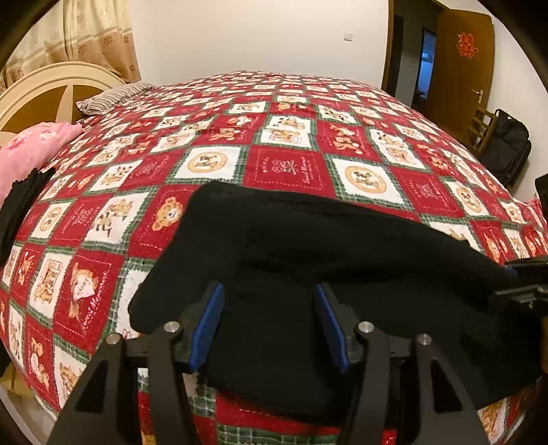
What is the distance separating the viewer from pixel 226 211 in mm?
145

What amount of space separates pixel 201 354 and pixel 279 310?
0.054 meters

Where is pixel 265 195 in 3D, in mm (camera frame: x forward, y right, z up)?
(159, -2, 29)

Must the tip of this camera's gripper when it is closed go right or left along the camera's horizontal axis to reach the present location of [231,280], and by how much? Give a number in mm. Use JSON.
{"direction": "left", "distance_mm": 21}

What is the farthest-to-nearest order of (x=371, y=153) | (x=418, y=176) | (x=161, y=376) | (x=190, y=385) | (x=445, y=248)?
(x=371, y=153)
(x=418, y=176)
(x=445, y=248)
(x=190, y=385)
(x=161, y=376)

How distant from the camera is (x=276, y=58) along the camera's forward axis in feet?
4.945

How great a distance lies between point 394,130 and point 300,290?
17.13 inches

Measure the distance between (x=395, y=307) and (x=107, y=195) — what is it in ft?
1.083

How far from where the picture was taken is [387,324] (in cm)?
10.5

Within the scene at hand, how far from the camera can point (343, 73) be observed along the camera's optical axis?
5.232 feet

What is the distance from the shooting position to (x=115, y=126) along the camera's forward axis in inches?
18.12

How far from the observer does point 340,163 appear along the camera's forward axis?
9.65 inches

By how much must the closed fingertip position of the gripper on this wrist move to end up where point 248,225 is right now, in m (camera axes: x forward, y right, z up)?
(0.007, -0.012, 0.040)

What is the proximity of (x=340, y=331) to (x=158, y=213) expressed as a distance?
0.183m

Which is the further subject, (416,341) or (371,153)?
(371,153)

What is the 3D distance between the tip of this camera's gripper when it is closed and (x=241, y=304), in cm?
2.2

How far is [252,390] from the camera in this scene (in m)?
0.084

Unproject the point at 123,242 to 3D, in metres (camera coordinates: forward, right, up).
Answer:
(0.160, -0.132, -0.008)

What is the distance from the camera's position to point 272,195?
0.520 ft

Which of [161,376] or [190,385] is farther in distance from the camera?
[190,385]

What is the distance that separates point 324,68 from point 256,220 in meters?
2.266

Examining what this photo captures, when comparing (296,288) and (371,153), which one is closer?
(296,288)

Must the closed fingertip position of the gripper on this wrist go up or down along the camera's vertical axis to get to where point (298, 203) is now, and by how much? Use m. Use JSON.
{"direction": "up", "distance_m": 0.057}

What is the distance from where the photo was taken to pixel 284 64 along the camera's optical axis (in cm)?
156.1

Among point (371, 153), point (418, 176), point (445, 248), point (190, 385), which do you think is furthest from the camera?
point (371, 153)

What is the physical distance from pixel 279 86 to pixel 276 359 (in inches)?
32.82

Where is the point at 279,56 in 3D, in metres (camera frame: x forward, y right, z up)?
(1.499, 0.115, 1.715)
